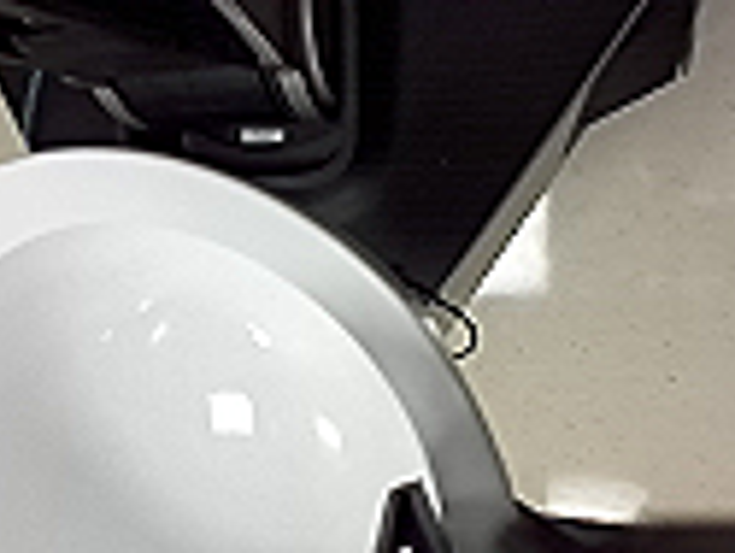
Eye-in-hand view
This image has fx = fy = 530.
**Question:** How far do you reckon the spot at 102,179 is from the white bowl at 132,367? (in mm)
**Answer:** approximately 65 millimetres

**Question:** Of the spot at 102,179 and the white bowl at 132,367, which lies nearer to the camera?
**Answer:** the spot at 102,179

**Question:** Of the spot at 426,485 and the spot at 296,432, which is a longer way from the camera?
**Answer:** the spot at 296,432

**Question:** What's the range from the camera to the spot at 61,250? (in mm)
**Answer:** approximately 162 millimetres

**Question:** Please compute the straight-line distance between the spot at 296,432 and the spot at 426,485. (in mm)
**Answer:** approximately 45 millimetres

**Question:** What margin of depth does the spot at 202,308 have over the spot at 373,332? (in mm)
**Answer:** approximately 23 millimetres

